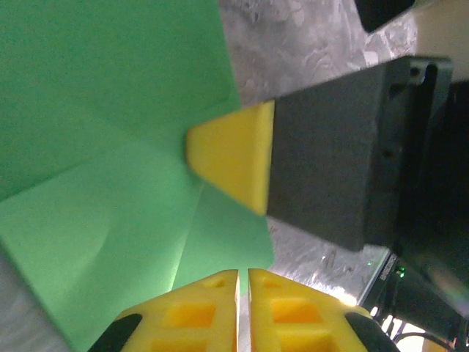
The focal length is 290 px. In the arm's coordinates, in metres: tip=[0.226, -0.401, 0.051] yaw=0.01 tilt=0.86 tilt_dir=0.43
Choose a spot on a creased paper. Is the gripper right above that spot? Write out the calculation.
Creased paper: at (95, 147)
Where the gripper would land: (179, 254)
Offset right in the image ≈ -0.030 m
Offset up in the image ≈ 0.044 m
Image right, in the arm's axes = (cos(yaw), sin(yaw)) = (cos(0.01), sin(0.01)) = (1.000, 0.010)
Image up, in the arm's axes = (-sin(yaw), cos(yaw)) = (-0.010, 1.000)
Move = offset right · image right + offset up · image up = -0.030 · (1.000, 0.010) + 0.044 · (-0.010, 1.000) = (-0.030, 0.044) m
Goal = tip + move = (0.226, -0.401) + (-0.030, 0.044) = (0.196, -0.357) m
Length of the move = √((-0.030)² + 0.044²) = 0.053 m
Lined up (within 0.02 m)? 0.053 ≥ 0.02, so no
